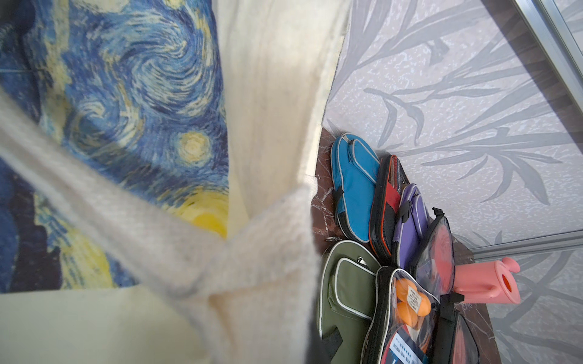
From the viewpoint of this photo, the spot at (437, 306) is 16.7 in away.
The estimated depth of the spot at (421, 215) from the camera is 21.8 in.
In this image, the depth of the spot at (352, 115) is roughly 21.4 in.
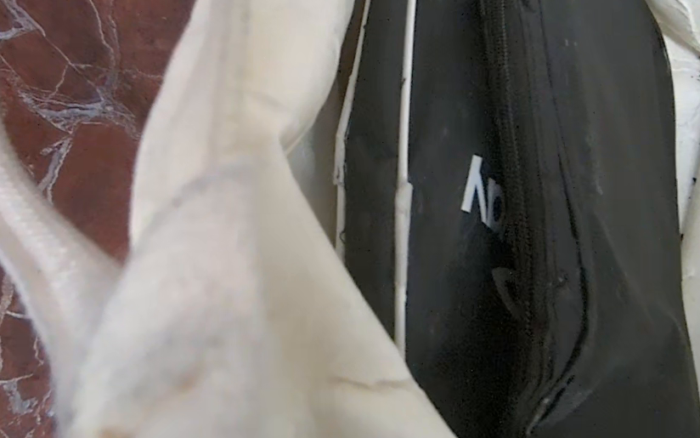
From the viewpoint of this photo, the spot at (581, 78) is 7.8 in away.
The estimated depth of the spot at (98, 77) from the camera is 9.6 in.
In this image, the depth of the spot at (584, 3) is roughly 8.2 in.
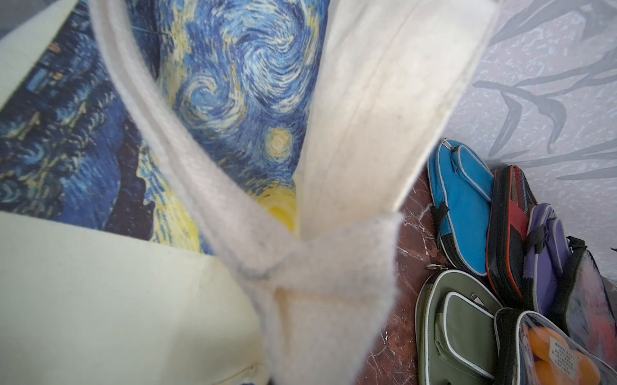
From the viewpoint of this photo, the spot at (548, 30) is 13.1 in away.
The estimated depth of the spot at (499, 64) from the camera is 15.1 in.
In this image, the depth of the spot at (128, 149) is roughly 4.2 in.
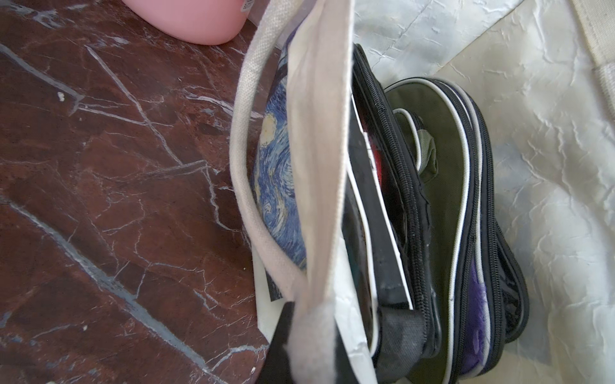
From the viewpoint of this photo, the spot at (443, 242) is 5.8 in away.
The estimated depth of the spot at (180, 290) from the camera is 7.3 in.
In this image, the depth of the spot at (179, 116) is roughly 9.5 in.
